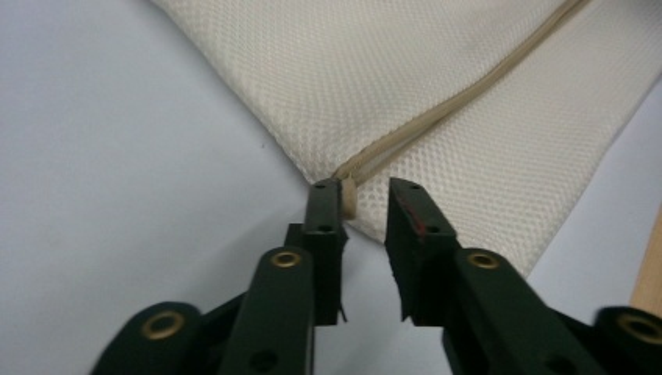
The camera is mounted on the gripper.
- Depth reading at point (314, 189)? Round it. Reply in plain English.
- 10 centimetres.
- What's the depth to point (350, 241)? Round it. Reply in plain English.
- Estimated at 13 centimetres.
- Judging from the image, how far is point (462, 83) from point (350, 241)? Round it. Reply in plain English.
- Looks like 12 centimetres.
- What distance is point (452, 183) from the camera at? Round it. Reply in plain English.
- Around 16 centimetres.
